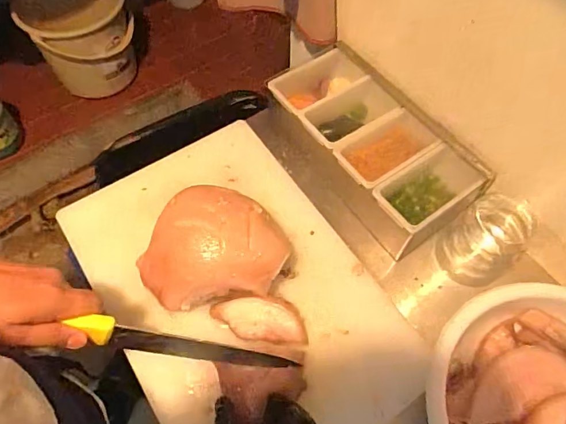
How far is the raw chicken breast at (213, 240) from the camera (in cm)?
52.8
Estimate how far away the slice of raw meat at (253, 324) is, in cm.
51.6
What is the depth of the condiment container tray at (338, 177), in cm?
63.1
